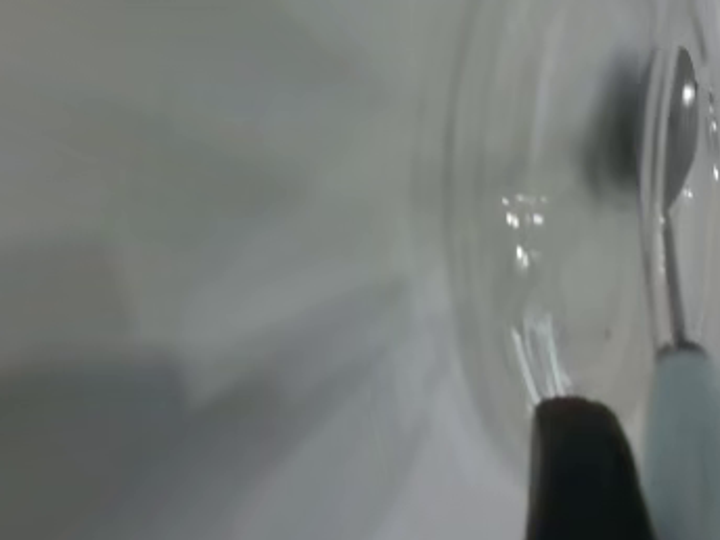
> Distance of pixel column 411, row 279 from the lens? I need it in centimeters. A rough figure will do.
Around 16 cm.
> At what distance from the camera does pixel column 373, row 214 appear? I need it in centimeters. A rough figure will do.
Around 16 cm.
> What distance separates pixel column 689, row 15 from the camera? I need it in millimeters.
Around 250 mm.
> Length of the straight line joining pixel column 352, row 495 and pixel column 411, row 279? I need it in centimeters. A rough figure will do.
Around 3 cm.
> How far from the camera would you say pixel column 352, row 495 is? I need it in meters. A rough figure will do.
Around 0.16 m.
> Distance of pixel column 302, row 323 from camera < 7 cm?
No.
